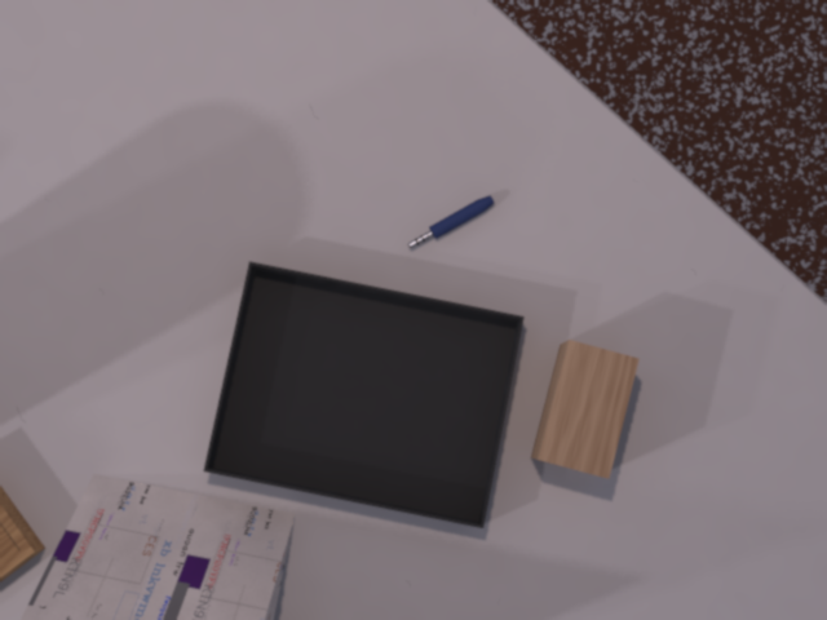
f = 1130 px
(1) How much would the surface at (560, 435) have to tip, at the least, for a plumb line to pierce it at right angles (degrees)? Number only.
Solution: 0
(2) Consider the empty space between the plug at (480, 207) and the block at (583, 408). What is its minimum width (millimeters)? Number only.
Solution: 79
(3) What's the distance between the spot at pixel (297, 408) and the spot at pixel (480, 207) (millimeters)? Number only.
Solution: 139
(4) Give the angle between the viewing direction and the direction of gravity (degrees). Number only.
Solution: 6
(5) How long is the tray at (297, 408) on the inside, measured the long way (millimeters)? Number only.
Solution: 137
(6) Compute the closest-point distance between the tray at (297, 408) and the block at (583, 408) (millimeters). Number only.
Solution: 18
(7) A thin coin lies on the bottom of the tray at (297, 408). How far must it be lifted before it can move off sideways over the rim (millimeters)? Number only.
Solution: 17
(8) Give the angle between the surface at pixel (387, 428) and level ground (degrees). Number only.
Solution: 0
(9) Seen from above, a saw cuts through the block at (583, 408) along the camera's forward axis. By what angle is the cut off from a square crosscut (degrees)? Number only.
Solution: 75
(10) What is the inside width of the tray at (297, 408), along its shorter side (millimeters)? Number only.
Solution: 103
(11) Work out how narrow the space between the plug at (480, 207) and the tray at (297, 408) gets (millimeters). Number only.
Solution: 25
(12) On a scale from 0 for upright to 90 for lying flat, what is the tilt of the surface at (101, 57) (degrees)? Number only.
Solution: 90
